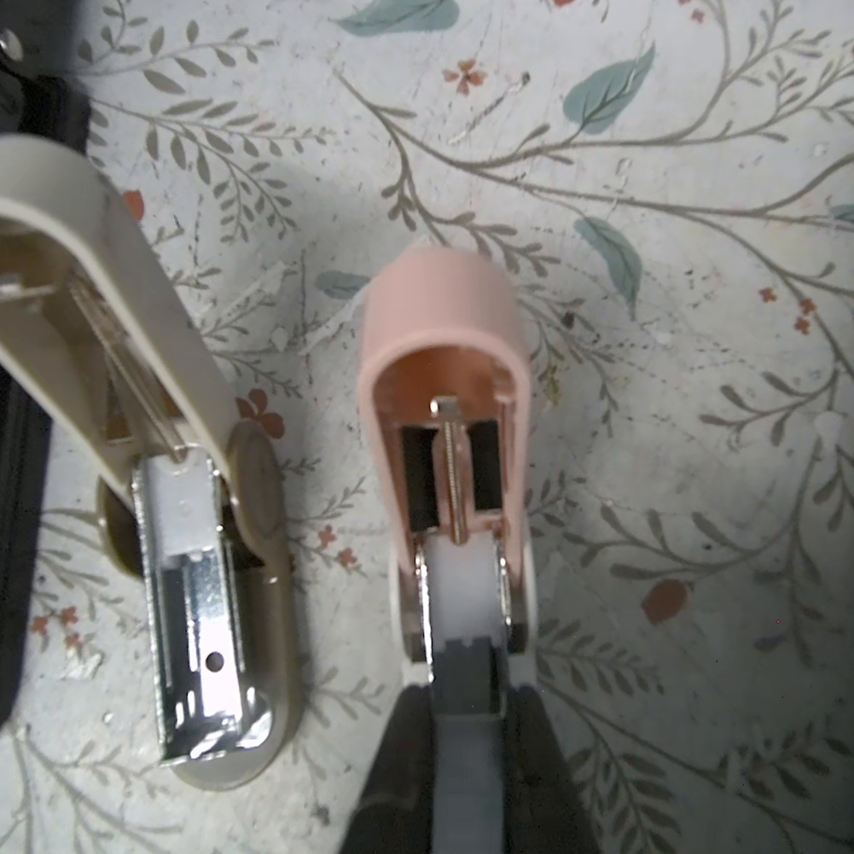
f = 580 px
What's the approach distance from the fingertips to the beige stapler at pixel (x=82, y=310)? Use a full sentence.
The fingertips would draw level with the beige stapler at pixel (x=82, y=310) after a forward move of 2.0 centimetres.
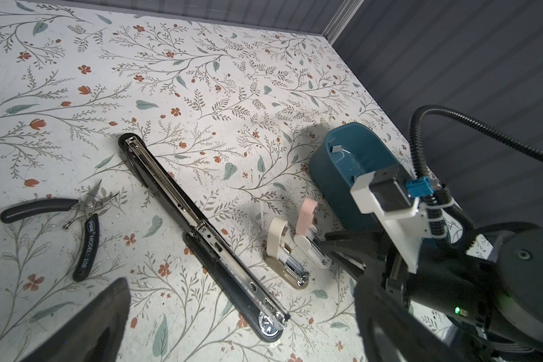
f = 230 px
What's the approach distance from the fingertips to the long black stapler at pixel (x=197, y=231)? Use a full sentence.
The fingertips would draw level with the long black stapler at pixel (x=197, y=231) after a forward move of 13.8 centimetres.
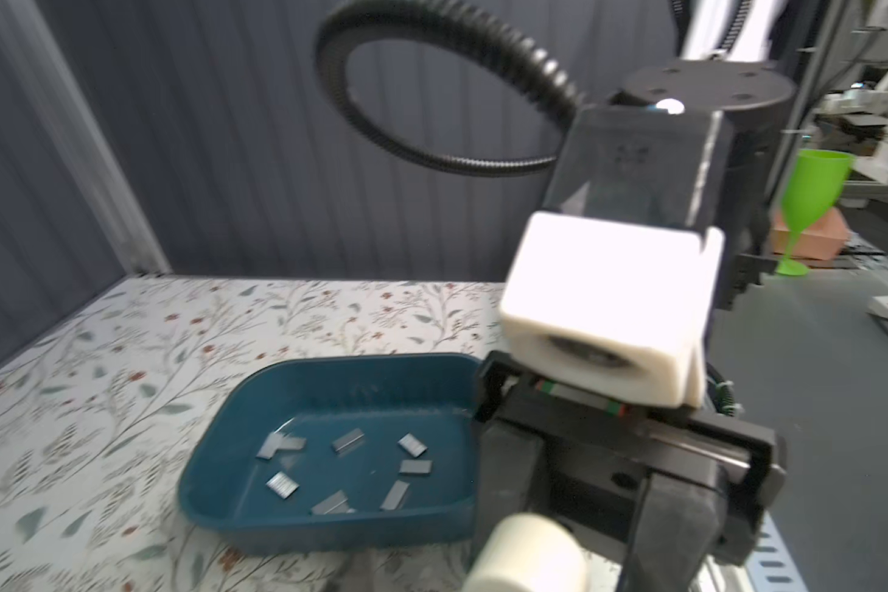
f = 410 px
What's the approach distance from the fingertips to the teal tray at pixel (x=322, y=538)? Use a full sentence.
The fingertips would draw level with the teal tray at pixel (x=322, y=538) after a forward move of 14.6 centimetres.
